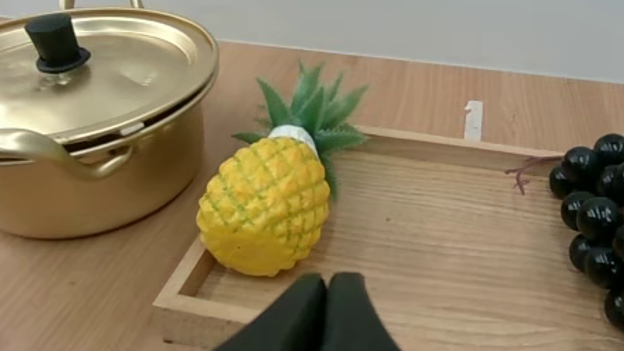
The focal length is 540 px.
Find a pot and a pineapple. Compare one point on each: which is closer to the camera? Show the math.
Pot: pixel (72, 123), depth ≈ 26.0 cm
Pineapple: pixel (265, 203), depth ≈ 23.4 cm
Compare the depths: 23.4 < 26.0
Closer: pineapple
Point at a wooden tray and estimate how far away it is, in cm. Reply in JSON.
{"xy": [476, 290], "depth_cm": 26.6}
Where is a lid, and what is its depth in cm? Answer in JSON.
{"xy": [21, 73], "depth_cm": 29.2}
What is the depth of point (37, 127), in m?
0.256
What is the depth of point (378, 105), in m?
0.421
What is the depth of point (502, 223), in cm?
30.5
